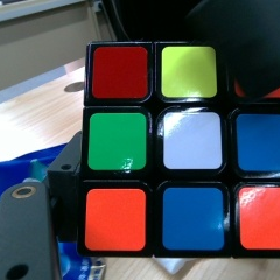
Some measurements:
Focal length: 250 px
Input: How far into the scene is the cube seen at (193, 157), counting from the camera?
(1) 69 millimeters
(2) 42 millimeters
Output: 1
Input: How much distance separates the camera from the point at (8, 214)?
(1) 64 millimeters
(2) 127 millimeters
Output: 1
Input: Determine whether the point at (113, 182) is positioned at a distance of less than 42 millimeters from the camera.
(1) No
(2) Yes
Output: 1
